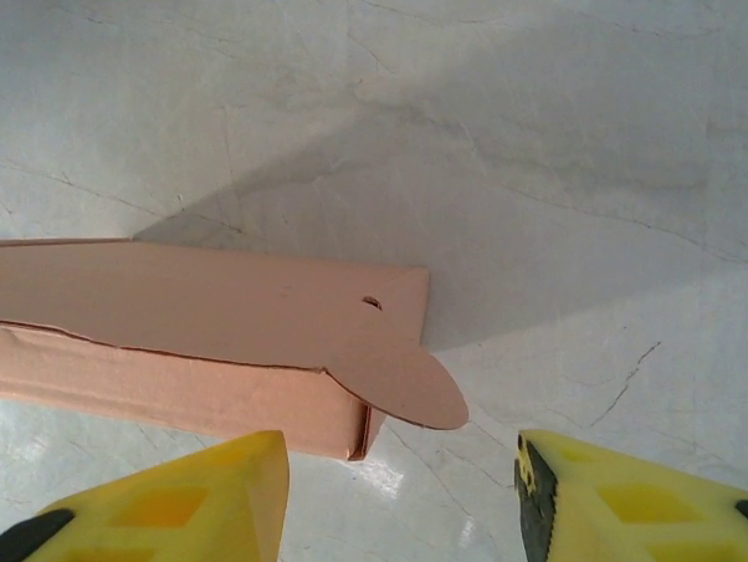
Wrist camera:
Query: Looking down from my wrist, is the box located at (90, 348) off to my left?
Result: yes
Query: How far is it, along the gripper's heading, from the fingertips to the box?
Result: Around 1.5 inches to go.
